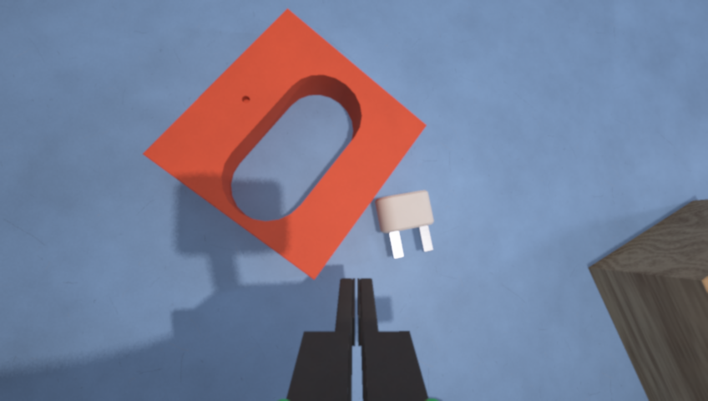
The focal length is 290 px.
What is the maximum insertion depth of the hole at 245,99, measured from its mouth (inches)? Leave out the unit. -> 0.2
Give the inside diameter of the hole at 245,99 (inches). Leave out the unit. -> 0.2
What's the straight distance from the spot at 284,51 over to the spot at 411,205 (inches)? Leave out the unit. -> 4.9
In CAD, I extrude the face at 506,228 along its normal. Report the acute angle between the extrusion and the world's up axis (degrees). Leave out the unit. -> 0
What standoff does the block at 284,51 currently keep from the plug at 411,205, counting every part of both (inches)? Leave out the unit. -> 0.2
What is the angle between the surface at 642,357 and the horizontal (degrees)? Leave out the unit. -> 90
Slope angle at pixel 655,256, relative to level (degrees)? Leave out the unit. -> 90
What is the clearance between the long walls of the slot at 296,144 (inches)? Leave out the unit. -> 1.9
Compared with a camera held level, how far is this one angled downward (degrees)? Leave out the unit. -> 76
